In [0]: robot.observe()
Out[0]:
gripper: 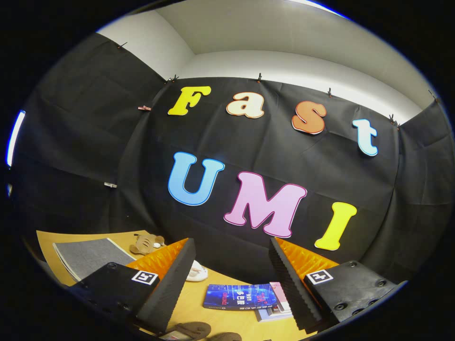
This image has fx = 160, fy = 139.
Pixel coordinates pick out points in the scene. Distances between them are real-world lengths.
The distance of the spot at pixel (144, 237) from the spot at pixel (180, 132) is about 77.7 centimeters.
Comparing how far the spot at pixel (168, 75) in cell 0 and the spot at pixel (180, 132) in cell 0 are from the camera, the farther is the spot at pixel (168, 75) in cell 0.
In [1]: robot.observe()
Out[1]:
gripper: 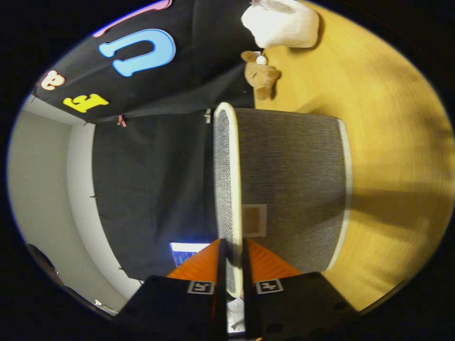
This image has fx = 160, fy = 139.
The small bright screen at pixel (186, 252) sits 93.0 centimeters from the camera.
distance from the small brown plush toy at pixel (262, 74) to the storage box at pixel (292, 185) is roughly 38.0 centimeters
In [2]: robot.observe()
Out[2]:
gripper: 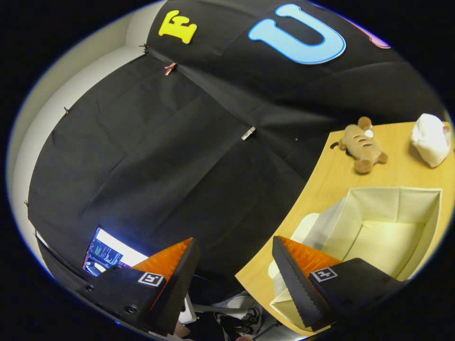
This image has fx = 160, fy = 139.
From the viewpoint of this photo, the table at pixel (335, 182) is 44.0 centimeters away.
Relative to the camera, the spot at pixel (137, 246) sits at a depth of 67.6 centimeters.
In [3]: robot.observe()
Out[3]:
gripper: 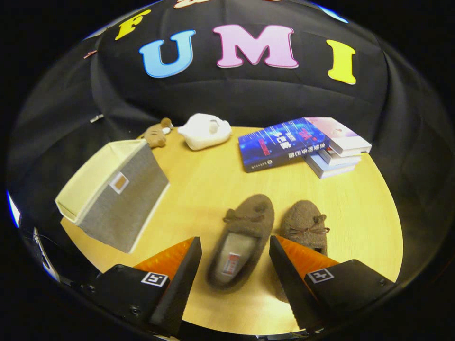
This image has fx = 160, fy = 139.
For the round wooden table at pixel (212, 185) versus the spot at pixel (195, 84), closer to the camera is the round wooden table at pixel (212, 185).
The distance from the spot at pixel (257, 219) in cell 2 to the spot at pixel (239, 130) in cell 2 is 64.2 centimeters.
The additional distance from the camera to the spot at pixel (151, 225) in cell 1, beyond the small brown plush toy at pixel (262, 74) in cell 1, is 70.8 centimeters.
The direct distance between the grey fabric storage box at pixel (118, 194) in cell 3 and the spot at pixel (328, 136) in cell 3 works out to 57.9 centimeters.
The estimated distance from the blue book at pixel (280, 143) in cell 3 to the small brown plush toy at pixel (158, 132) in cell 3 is 54.0 centimeters.
